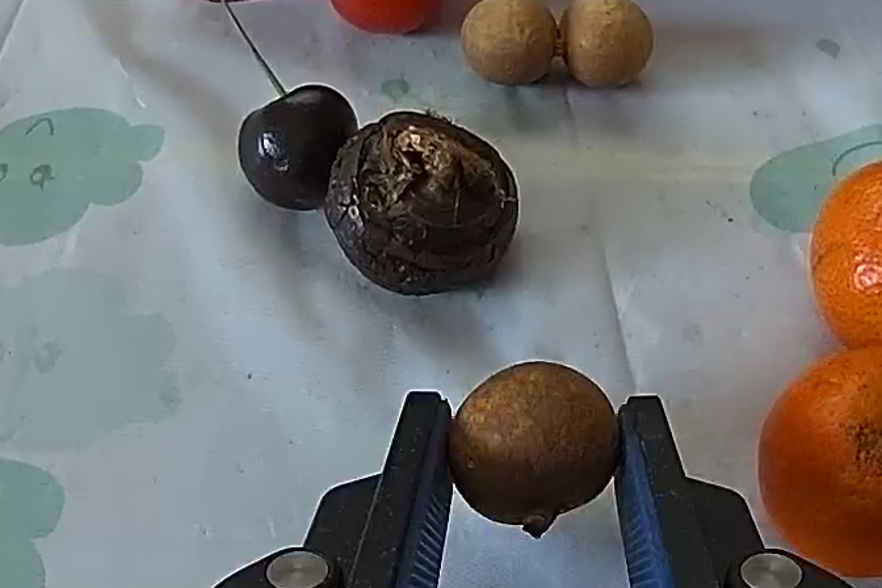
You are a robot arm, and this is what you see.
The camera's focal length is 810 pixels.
Should the dark cherry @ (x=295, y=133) go down or up in the frame in order to reach the dried fruit @ (x=536, y=435)?
Down.

Moving the dark cherry horizontally to reach the dried fruit @ (x=536, y=435): right or left?
Right.

Toward the dark cherry: does the dried fruit @ (x=536, y=435) go closer to the camera or farther from the camera?
Farther.

